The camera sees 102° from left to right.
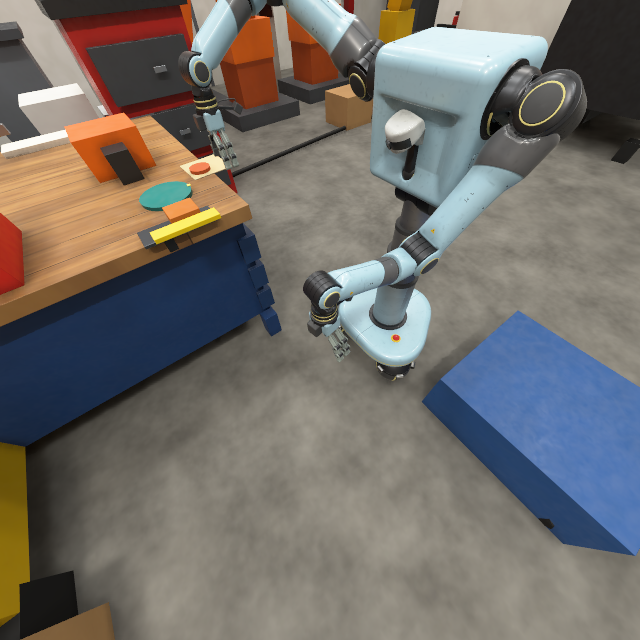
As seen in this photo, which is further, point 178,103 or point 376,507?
point 178,103

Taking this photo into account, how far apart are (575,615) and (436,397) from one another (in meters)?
0.81

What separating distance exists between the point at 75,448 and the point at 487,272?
2.69 meters

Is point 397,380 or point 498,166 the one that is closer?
point 498,166

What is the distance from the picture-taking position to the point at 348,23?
656 mm

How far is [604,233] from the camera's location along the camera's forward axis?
205.3cm

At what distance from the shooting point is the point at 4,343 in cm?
83.7

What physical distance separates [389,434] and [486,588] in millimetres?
593

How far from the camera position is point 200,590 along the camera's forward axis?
3.192 feet

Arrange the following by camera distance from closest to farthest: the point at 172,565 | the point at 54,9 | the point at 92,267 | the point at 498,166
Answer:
the point at 498,166, the point at 92,267, the point at 172,565, the point at 54,9

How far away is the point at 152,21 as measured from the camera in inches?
65.11

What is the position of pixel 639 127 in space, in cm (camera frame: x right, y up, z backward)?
(394.1, 237.5, -317.2)

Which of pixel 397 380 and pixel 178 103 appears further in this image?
pixel 178 103

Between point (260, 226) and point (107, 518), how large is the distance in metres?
2.13

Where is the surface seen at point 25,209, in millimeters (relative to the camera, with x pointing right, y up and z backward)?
(-1188, 446, -1037)

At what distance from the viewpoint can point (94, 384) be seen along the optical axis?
1141mm

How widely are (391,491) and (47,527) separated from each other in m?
1.49

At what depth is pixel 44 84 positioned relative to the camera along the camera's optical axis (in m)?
2.50

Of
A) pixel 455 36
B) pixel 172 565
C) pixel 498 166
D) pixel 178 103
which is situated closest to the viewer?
pixel 498 166

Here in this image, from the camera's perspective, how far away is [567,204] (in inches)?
90.74

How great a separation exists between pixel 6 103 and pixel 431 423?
14.818ft

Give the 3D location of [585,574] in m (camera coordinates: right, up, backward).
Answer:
(0.982, -0.941, -0.951)

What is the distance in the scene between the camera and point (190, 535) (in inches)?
42.11
